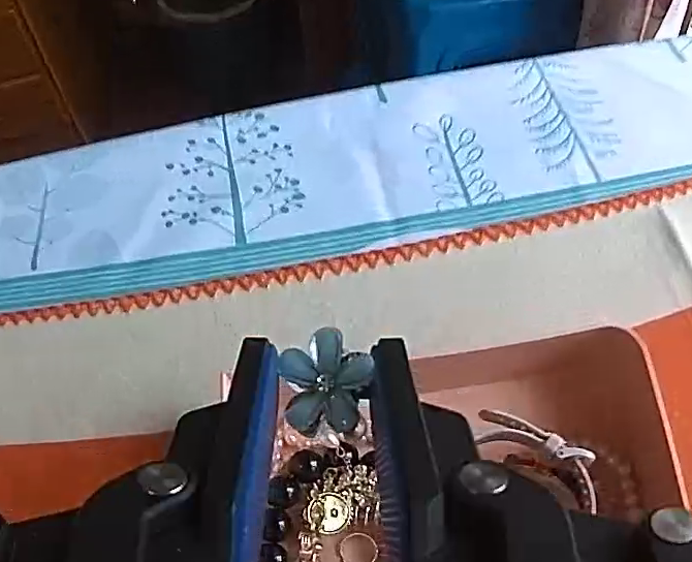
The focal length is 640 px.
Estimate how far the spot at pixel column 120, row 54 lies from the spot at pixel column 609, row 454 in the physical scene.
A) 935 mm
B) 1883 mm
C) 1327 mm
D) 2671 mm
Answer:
C
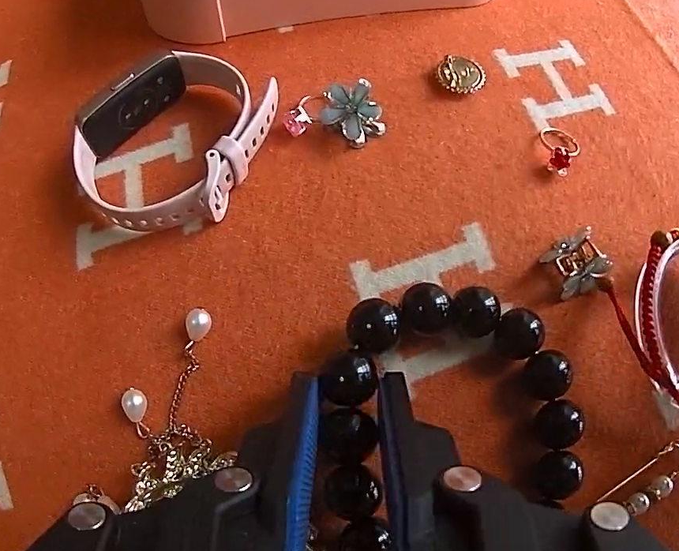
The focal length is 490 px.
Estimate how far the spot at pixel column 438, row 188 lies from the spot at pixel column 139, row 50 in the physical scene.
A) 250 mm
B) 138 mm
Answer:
B
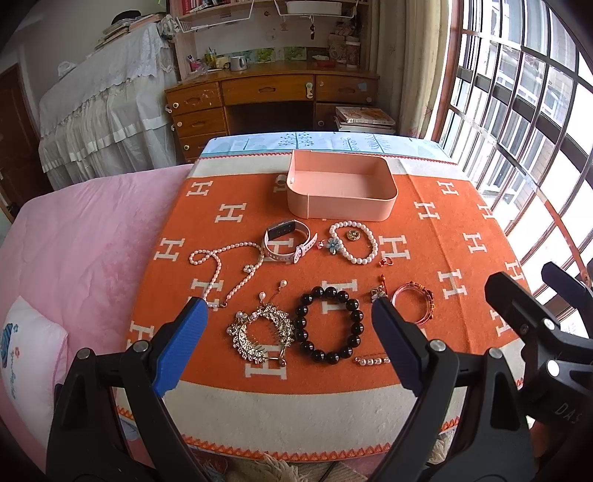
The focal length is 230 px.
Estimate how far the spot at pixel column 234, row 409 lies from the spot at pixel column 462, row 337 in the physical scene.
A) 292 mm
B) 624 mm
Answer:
A
